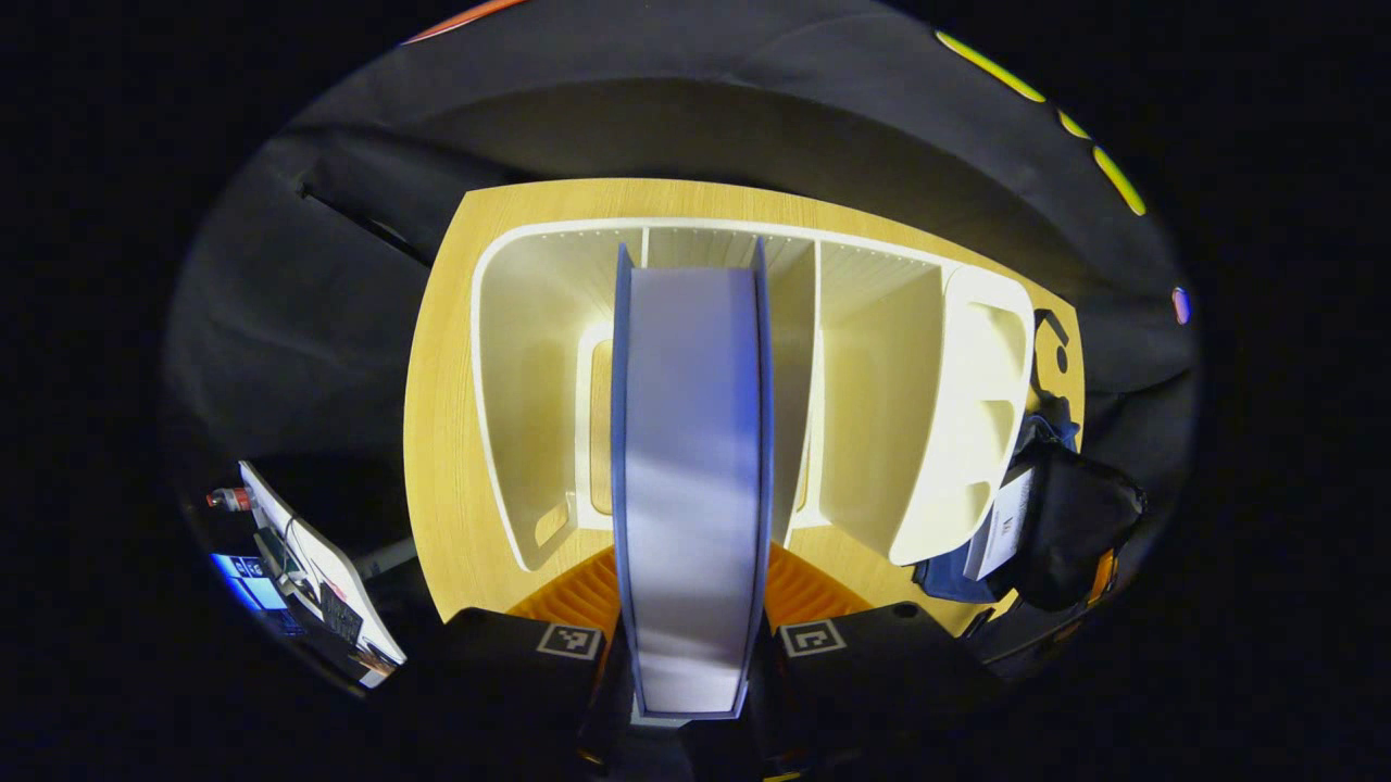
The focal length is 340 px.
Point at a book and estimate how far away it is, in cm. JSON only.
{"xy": [691, 478], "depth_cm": 9.3}
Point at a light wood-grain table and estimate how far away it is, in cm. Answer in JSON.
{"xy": [446, 434], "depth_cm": 28.1}
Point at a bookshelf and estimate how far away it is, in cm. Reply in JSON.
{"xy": [869, 434], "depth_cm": 22.3}
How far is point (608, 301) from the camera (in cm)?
23.3
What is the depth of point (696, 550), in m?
0.090
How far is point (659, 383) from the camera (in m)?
0.096
